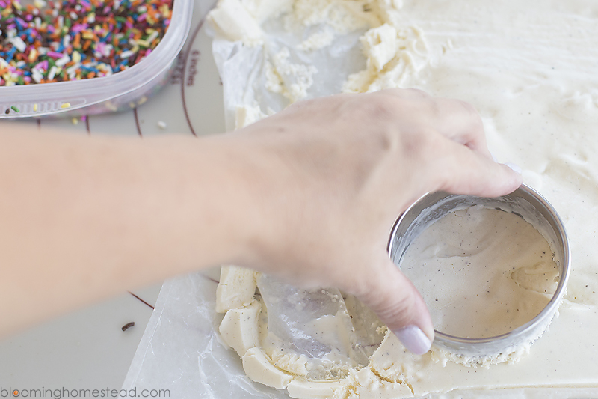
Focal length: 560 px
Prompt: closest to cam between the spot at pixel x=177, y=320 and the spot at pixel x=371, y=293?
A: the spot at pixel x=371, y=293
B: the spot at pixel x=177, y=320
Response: A

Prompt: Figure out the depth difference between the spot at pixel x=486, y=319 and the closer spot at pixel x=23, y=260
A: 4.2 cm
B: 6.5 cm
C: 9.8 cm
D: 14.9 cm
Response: C

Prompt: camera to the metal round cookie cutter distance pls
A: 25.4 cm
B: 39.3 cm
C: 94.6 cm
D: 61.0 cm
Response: A

